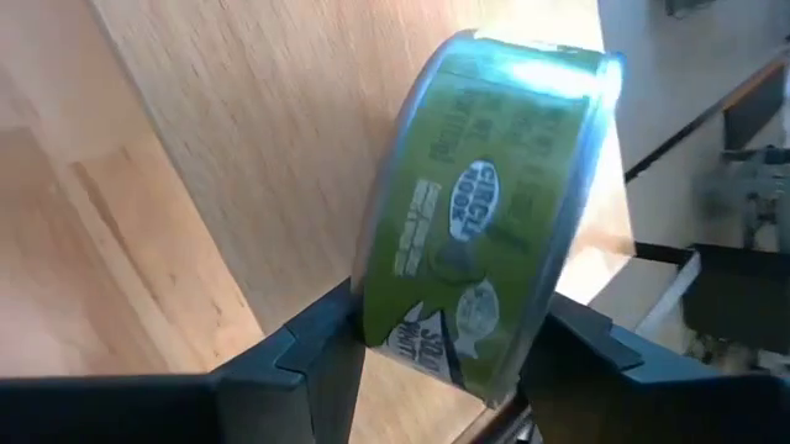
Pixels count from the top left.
| left-right and up-down from the gripper's centerline to the green-labelled tuna tin at (494, 210) | right by 0.004 m, up by 0.035 m |
| the green-labelled tuna tin at (494, 210) depth | 0.065 m |
